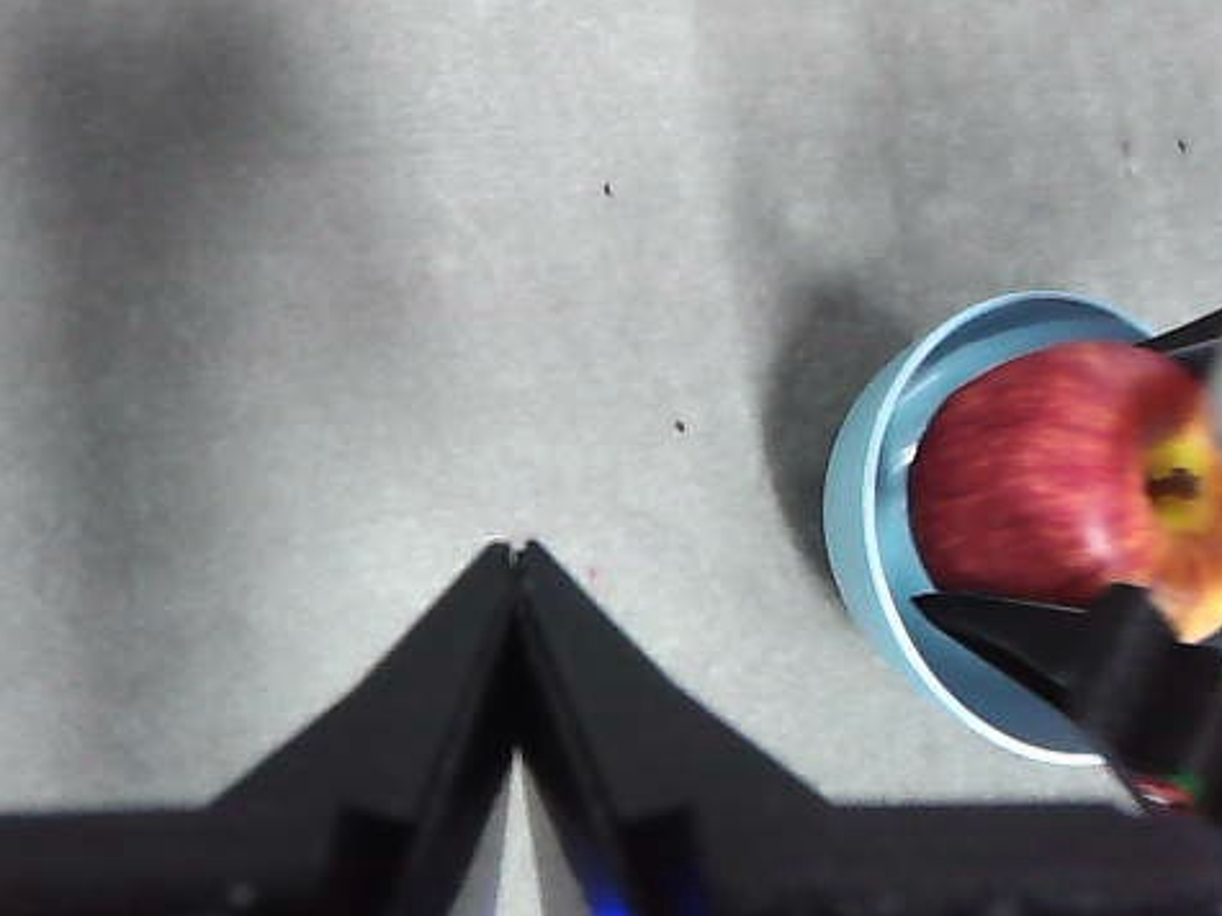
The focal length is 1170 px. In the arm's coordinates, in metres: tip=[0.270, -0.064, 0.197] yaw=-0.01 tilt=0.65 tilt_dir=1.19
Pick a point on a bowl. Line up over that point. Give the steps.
Bowl: at (881, 572)
Spot straight below the gripper: (327, 629)
Offset right in the picture ~ 0.134 m
Offset up in the picture ~ 0.012 m
Picture right, in the arm's axes = (cos(yaw), sin(yaw)) = (cos(-0.01), sin(-0.01)) = (1.000, -0.010)
Picture up, in the arm's axes = (-sin(yaw), cos(yaw)) = (0.010, 1.000)
Move = offset right * picture right + offset up * picture up = 0.134 * (1.000, -0.010) + 0.012 * (0.010, 1.000) = (0.134, 0.011) m
Target = tip + move = (0.270, -0.064) + (0.134, 0.011) = (0.404, -0.053) m
Distance to move = sqrt(0.134**2 + 0.011**2) = 0.134 m
Already lined up (within 0.02 m)? 0.134 >= 0.02, so no
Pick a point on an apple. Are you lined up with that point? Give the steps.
Apple: at (1074, 472)
Spot straight below the gripper: (327, 629)
Offset right in the picture ~ 0.168 m
Offset up in the picture ~ 0.035 m
Picture right, in the arm's axes = (cos(yaw), sin(yaw)) = (cos(-0.01), sin(-0.01)) = (1.000, -0.010)
Picture up, in the arm's axes = (-sin(yaw), cos(yaw)) = (0.010, 1.000)
Move = offset right * picture right + offset up * picture up = 0.168 * (1.000, -0.010) + 0.035 * (0.010, 1.000) = (0.168, 0.033) m
Target = tip + move = (0.270, -0.064) + (0.168, 0.033) = (0.438, -0.031) m
Distance to move = sqrt(0.168**2 + 0.033**2) = 0.171 m
Lined up (within 0.02 m)? 0.171 >= 0.02, so no
